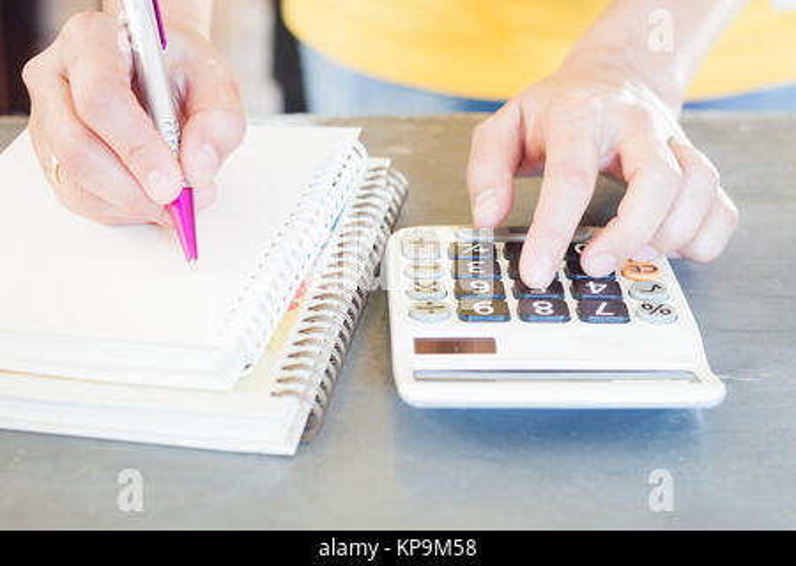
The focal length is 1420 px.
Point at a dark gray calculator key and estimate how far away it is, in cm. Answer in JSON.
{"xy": [483, 310], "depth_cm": 51.8}
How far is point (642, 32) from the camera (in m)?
0.67
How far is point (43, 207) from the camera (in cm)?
56.3
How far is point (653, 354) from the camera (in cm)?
49.6
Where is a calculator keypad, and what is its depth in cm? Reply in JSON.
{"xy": [522, 299], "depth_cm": 52.6}
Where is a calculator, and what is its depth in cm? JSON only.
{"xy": [536, 329], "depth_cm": 51.0}
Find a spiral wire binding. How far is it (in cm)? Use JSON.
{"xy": [342, 294], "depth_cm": 53.1}
